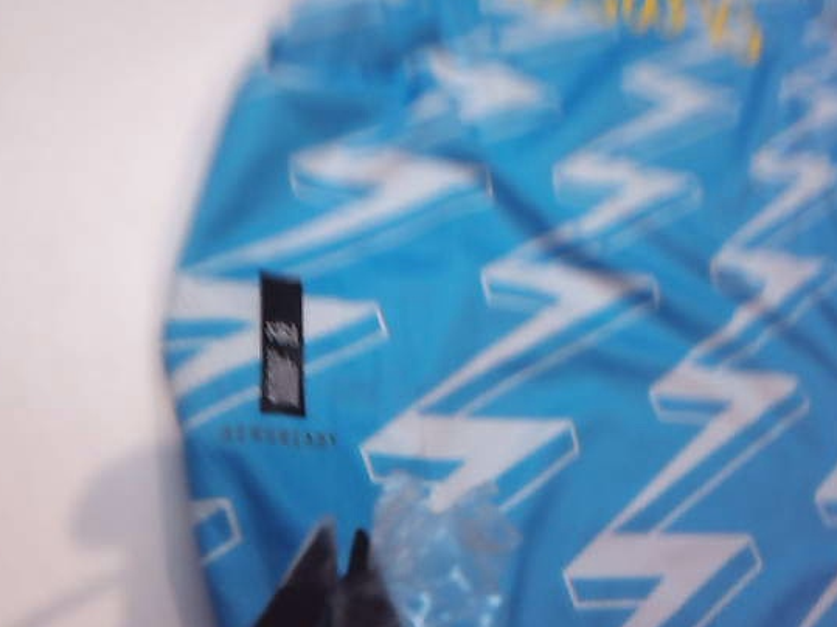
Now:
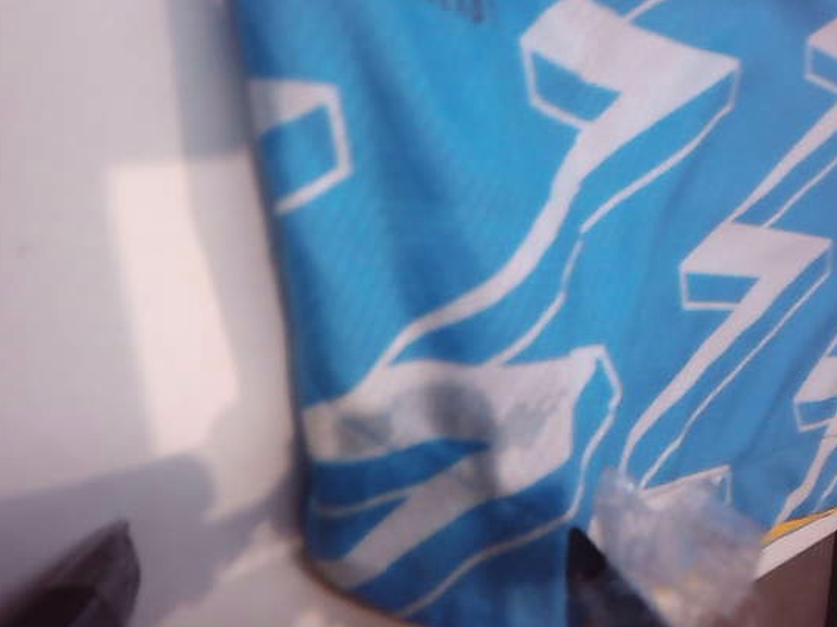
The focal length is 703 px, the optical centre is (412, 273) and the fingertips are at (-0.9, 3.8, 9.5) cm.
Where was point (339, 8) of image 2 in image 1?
[229, 461]
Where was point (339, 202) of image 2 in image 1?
[234, 556]
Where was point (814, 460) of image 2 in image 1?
out of view
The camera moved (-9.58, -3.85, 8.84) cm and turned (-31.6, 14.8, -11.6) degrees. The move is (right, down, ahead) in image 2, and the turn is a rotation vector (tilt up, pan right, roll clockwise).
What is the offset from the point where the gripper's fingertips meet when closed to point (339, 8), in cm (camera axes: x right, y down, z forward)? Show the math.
In image 1: (229, 461)
Lens distortion: small
Without the rotation = (229, 461) rotated by (31.6, -14.8, 11.6) degrees = (8, -7)
Shift in x = 8 - 339 = -331 px
Pixels from centre = 8 - 412 = -404 px
Depth = (focal length * move right - pixels from centre * move ahead) / shift = (703 * (-9.58) - (-404) * 8.84) / (-331) = (-6734.74 - (-3571.36)) / (-331) = -3163.38 / (-331) = 9.6 cm
Right of the camera = (x - centre x) * depth / focal length = (339 - 412) * 9.6 / 703 = -1.0 cm
Down from the camera = (y - centre y) * depth / focal length = (8 - 273) * 9.6 / 703 = -3.6 cm
Offset = (right, down, depth) - fingertips = (-1.0, -3.6, 9.6) - (-0.9, 3.8, 9.5) = (-0.1, -7.4, 0.1) cm
Between the fingers? no
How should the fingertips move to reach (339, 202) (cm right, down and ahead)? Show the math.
In image 1: (234, 556)
Lens distortion: small
Without the rotation = (234, 556) rotated by (31.6, -14.8, 11.6) degrees = (16, 98)
Shift in x = 16 - 339 = -323 px
Pixels from centre = 16 - 412 = -396 px
Depth = (focal length * move right - pixels from centre * move ahead) / shift = (703 * (-9.58) - (-396) * 8.84) / (-323) = (-6734.74 - (-3500.64)) / (-323) = -3234.1 / (-323) = 10.0 cm
Right of the camera = (x - centre x) * depth / focal length = (339 - 412) * 10.0 / 703 = -1.0 cm
Down from the camera = (y - centre y) * depth / focal length = (202 - 273) * 10.0 / 703 = -1.0 cm
Offset = (right, down, depth) - fingertips = (-1.0, -1.0, 10.0) - (-0.9, 3.8, 9.5) = (-0.1, -4.8, 0.5) cm
Between the fingers? no
